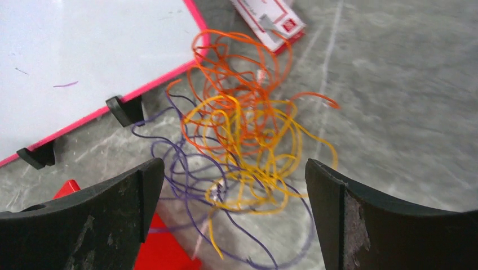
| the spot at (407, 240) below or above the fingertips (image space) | Below |
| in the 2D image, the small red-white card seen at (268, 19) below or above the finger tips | Above |
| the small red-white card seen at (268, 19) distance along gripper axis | 13.8 centimeters |
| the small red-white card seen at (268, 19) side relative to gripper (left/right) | Right |
